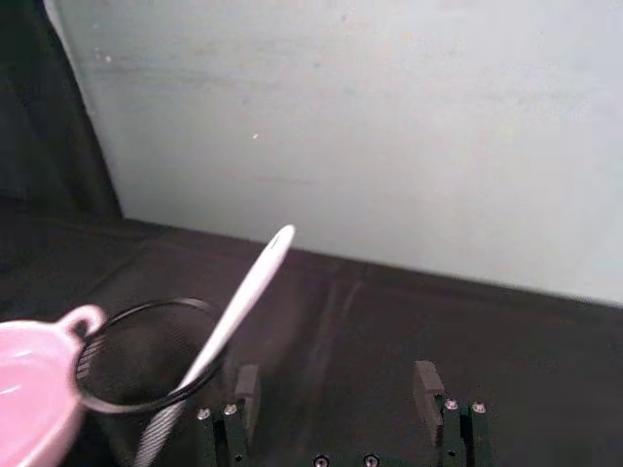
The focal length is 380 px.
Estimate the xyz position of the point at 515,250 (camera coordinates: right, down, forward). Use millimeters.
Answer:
(386, 32, 719)

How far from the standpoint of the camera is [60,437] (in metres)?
0.25

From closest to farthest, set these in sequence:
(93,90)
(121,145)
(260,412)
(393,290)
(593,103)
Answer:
1. (260,412)
2. (393,290)
3. (593,103)
4. (93,90)
5. (121,145)

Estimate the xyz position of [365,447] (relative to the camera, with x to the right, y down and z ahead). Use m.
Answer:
(0.041, 0.162, 0.288)

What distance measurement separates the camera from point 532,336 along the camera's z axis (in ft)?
1.18

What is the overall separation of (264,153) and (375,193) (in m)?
0.24

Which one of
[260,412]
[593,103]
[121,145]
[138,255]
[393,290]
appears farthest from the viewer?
[121,145]

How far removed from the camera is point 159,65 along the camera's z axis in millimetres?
758

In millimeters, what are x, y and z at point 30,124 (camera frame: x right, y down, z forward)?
(-602, -236, 816)

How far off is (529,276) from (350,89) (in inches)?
19.39

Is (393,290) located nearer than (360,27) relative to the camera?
Yes

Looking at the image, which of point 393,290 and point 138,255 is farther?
point 138,255

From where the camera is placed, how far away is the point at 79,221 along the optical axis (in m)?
0.56

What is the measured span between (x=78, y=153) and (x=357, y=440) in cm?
87.6

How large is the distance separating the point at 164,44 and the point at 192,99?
0.11m

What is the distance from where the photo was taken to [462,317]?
384 mm

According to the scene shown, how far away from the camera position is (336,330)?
1.254 feet

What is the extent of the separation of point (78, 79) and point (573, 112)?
0.96 metres

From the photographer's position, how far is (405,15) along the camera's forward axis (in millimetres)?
582

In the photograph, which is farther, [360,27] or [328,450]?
[360,27]

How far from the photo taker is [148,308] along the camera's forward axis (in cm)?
26.4

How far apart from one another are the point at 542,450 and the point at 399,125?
52.4 cm

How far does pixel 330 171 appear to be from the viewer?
29.78 inches
